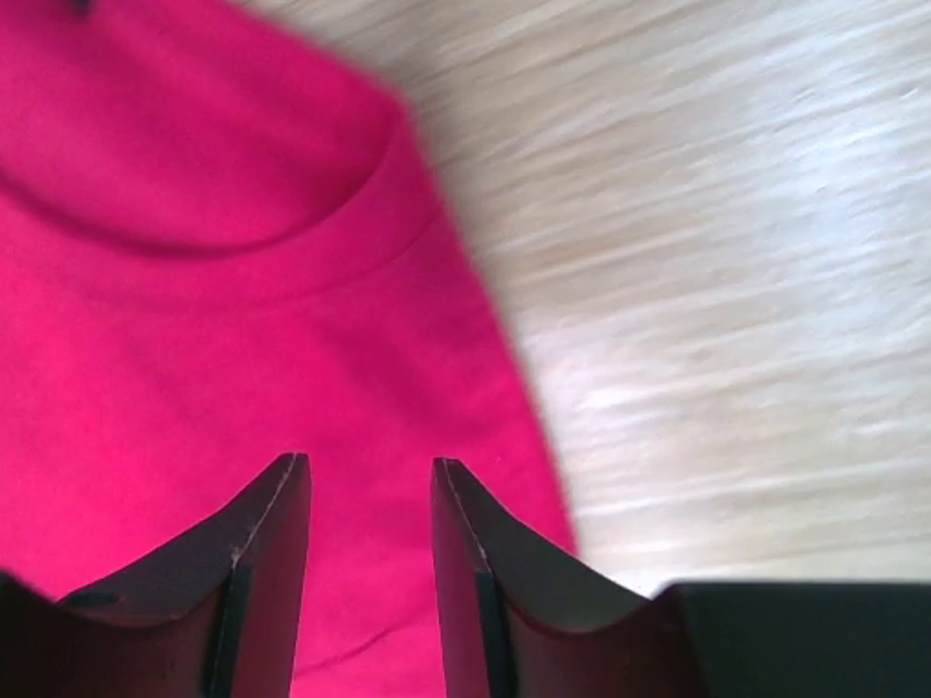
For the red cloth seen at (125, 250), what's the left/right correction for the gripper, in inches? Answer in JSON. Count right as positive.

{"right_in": -2.6}

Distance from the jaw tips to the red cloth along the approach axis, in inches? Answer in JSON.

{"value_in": 2.9}

